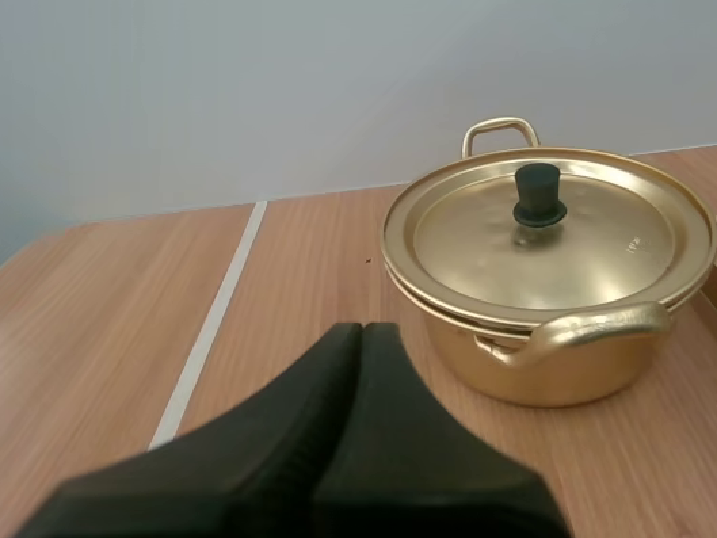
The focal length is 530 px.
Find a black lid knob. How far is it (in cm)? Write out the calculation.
Position in the image: (540, 208)
Edges: (540, 163), (540, 226)
Apparent span = 226 - 163 = 63 px
True span ≈ 3.4 cm
Distance = focal length · true span / apparent span = 530 · 3.4 / 63 = 28.6 cm
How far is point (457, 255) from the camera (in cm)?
26.7
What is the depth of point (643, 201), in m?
0.290
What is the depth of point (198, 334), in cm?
34.5
